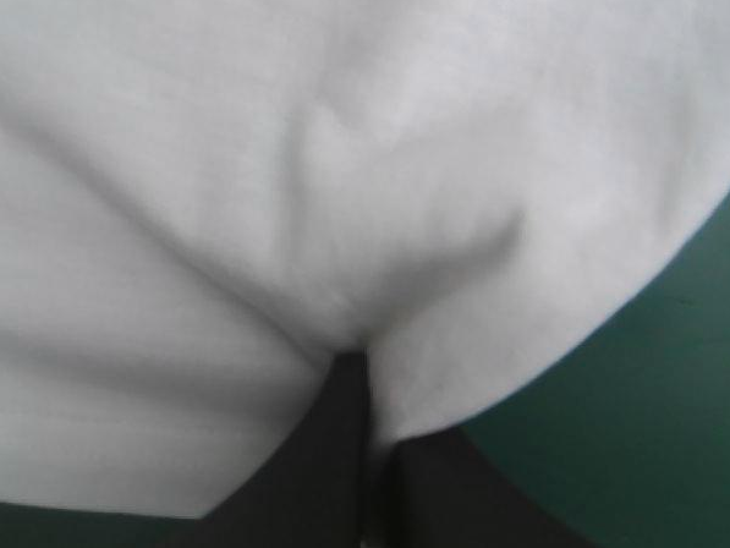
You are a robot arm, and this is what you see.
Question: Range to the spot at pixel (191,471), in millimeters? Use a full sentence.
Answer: Relative to the camera, the spot at pixel (191,471) sits at a depth of 125 mm.

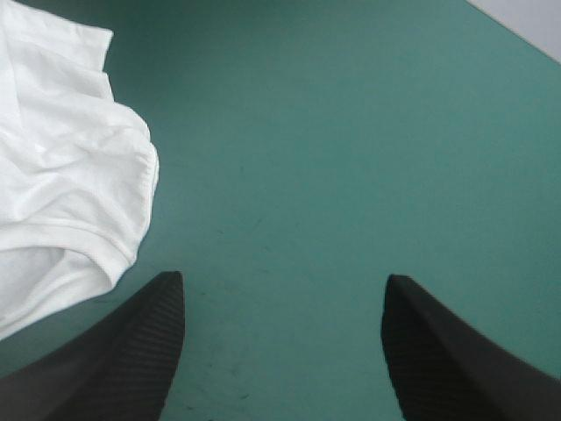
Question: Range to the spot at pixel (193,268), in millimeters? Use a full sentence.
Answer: Relative to the camera, the spot at pixel (193,268) sits at a depth of 375 mm.

